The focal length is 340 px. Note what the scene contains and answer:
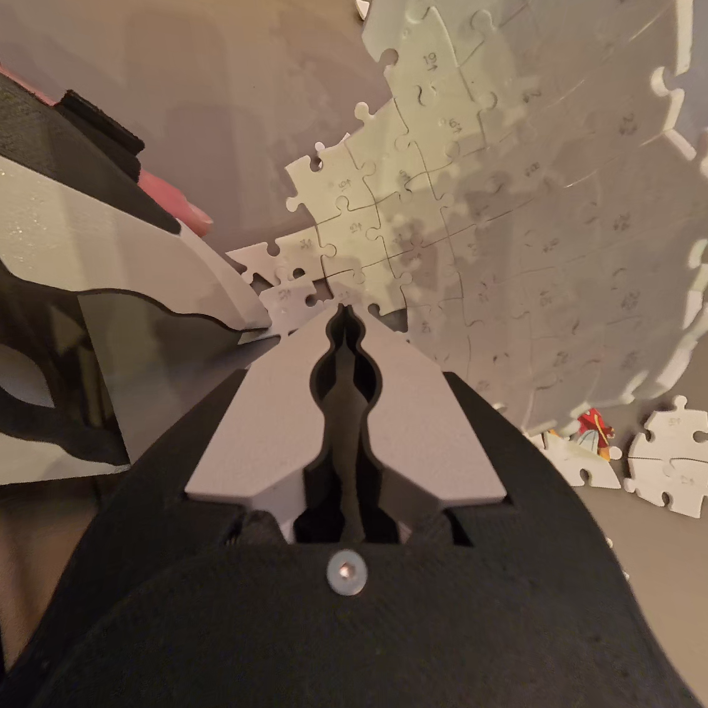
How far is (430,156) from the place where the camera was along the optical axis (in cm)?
12.5

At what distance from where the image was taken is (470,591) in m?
0.050

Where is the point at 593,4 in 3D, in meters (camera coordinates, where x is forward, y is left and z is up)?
(0.077, -0.055, 0.082)

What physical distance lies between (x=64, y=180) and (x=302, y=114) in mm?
134

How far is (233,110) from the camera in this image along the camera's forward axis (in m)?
0.165

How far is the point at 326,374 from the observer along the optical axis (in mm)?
103

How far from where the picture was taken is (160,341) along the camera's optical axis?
0.142 m

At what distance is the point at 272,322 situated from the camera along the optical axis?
0.145 meters

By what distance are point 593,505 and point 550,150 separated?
14.4 centimetres

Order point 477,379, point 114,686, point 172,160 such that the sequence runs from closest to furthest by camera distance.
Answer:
1. point 114,686
2. point 477,379
3. point 172,160

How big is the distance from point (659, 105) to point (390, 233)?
0.088 meters

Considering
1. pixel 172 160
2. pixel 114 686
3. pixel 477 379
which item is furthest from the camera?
pixel 172 160

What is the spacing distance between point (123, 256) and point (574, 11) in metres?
0.130

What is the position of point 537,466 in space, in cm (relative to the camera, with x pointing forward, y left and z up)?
(7.2, -3.8, -2.3)

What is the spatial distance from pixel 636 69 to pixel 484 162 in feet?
0.146

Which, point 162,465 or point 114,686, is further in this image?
point 162,465

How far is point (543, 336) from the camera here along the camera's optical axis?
10.8cm

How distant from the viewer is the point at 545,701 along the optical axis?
0.135 feet

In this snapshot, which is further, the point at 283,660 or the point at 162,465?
the point at 162,465

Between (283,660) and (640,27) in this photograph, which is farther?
(640,27)

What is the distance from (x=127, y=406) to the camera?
0.445 feet

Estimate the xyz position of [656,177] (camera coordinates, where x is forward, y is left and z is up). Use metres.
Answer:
(0.079, -0.070, 0.041)

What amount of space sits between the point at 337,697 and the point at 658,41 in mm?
131
